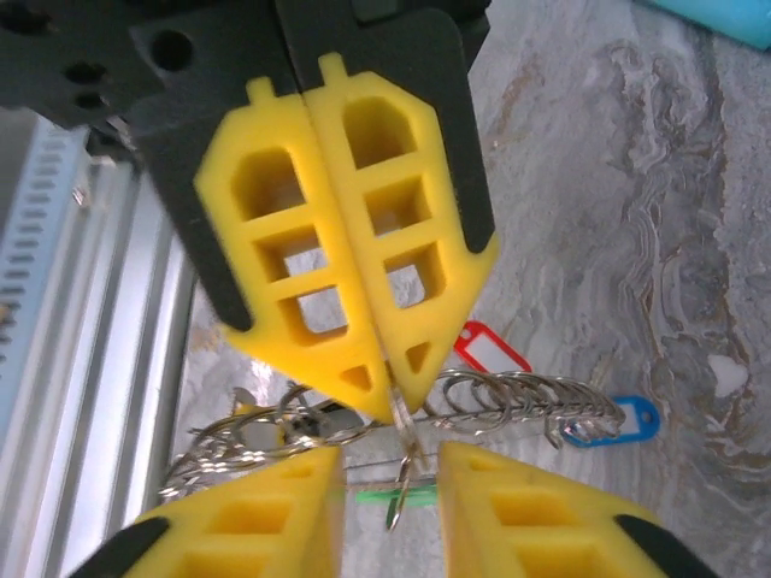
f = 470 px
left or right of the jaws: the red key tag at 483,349 My answer: right.
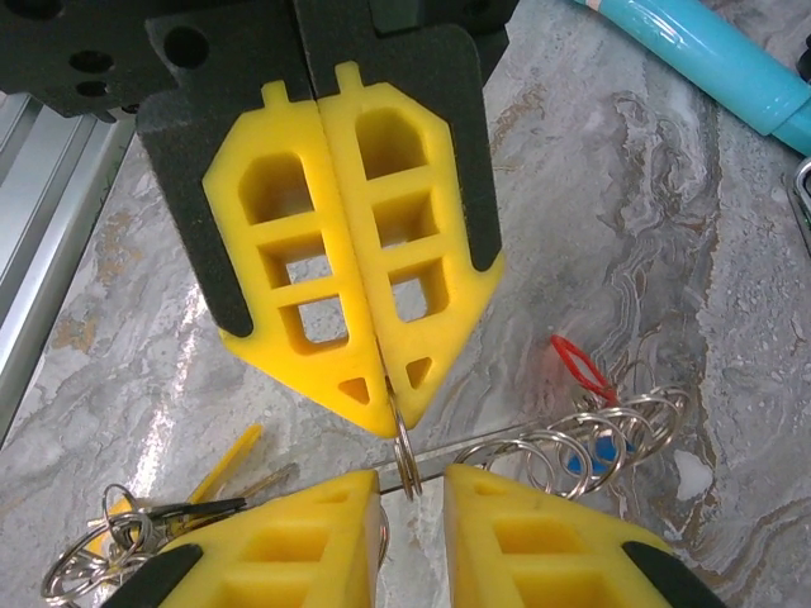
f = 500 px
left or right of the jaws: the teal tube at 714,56 My answer: right.
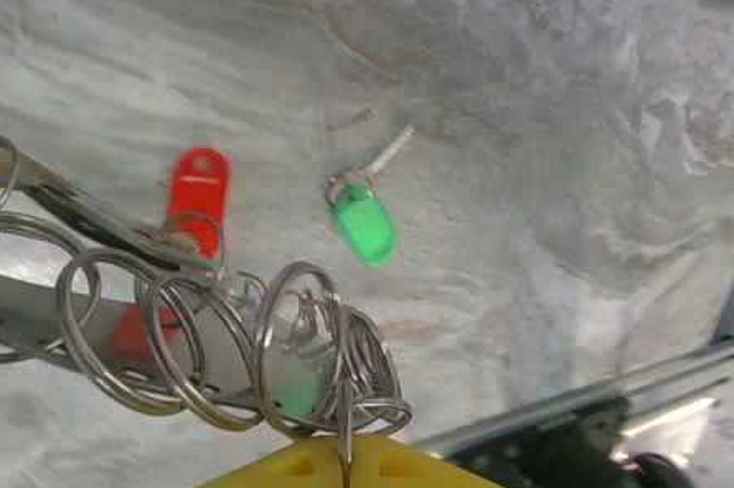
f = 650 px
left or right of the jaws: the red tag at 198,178 My answer: left.
